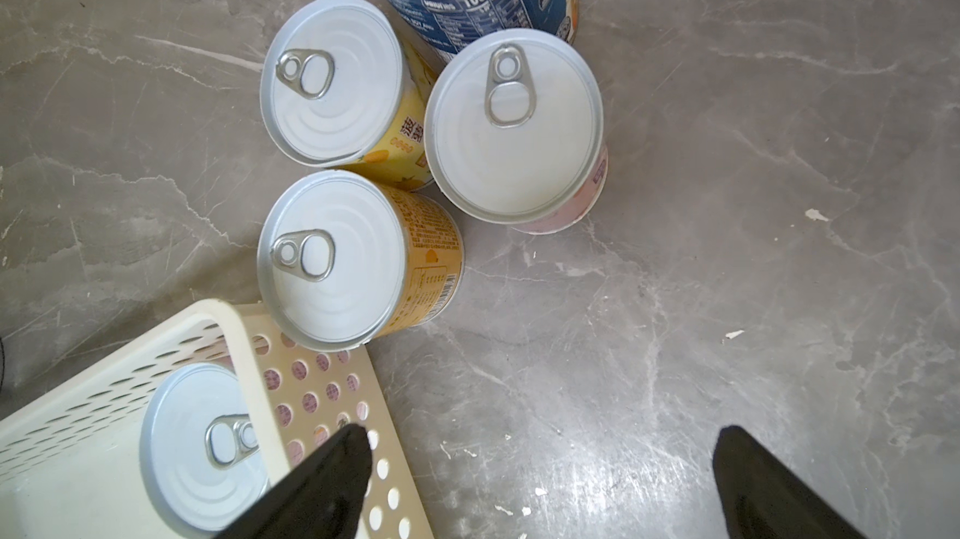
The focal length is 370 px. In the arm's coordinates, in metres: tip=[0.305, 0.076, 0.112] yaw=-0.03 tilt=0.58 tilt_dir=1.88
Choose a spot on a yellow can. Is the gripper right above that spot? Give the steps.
Yellow can: pixel (347, 84)
Spot straight below the gripper: (576, 351)
Offset right in the image ~ -0.100 m
Offset up in the image ~ 0.121 m
Image right, in the arm's axes = (cos(yaw), sin(yaw)) = (cos(-0.03), sin(-0.03)) = (1.000, -0.030)
Image up, in the arm's axes = (-sin(yaw), cos(yaw)) = (0.030, 1.000)
Move = offset right * image right + offset up * image up = -0.100 * (1.000, -0.030) + 0.121 * (0.030, 1.000) = (-0.096, 0.124) m
Target = tip + move = (0.305, 0.076) + (-0.096, 0.124) = (0.209, 0.200) m
Length of the move = sqrt((-0.096)**2 + 0.124**2) = 0.157 m
Lined up (within 0.02 m)? 0.157 >= 0.02, so no
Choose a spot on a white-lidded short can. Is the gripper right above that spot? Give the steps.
White-lidded short can: pixel (514, 111)
Spot straight below the gripper: (576, 351)
Offset right in the image ~ -0.020 m
Offset up in the image ~ 0.104 m
Image right, in the arm's axes = (cos(yaw), sin(yaw)) = (cos(-0.03), sin(-0.03)) = (1.000, -0.030)
Image up, in the arm's axes = (-sin(yaw), cos(yaw)) = (0.030, 1.000)
Move = offset right * image right + offset up * image up = -0.020 * (1.000, -0.030) + 0.104 * (0.030, 1.000) = (-0.017, 0.105) m
Target = tip + move = (0.305, 0.076) + (-0.017, 0.105) = (0.288, 0.181) m
Length of the move = sqrt((-0.017)**2 + 0.105**2) = 0.106 m
Lined up (within 0.02 m)? 0.106 >= 0.02, so no
